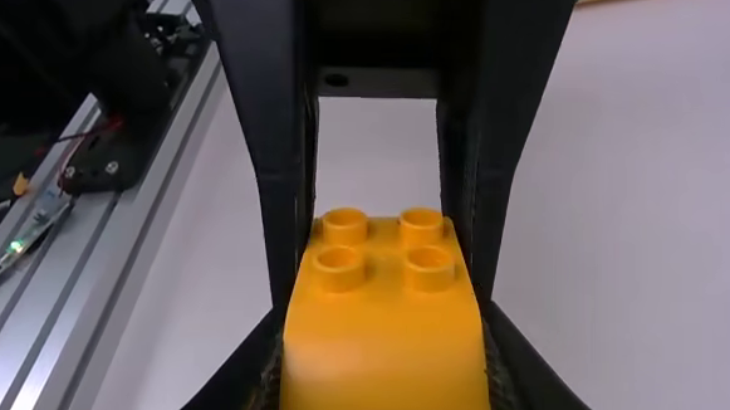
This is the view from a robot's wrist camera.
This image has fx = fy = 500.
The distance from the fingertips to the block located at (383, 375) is 0.021 m.
